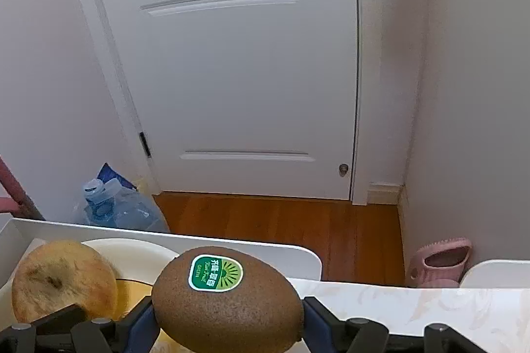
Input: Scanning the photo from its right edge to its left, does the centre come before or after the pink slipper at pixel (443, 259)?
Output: after
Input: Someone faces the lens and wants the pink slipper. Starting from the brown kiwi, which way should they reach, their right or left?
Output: left
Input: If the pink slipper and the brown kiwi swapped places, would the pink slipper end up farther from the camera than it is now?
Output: no
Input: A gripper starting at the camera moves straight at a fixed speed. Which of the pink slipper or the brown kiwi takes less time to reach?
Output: the brown kiwi
